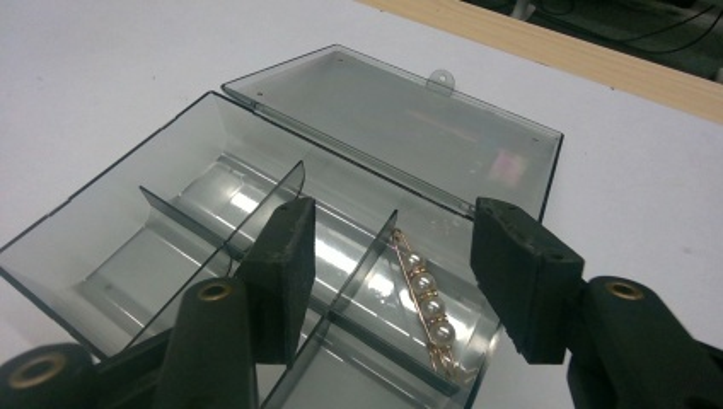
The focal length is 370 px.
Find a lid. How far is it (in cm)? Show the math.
Pixel: (437, 140)
Opposite edges: (287, 62), (548, 188)
Span in pixels = sqrt((548 - 287)^2 + (188 - 62)^2) = 290 px
Actual span: about 21.0 cm
Distance = focal length * actual span / span in pixels = 370 * 21.0 / 290 = 26.8 cm
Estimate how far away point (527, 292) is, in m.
0.076
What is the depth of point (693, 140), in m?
0.255
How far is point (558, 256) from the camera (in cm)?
7.4
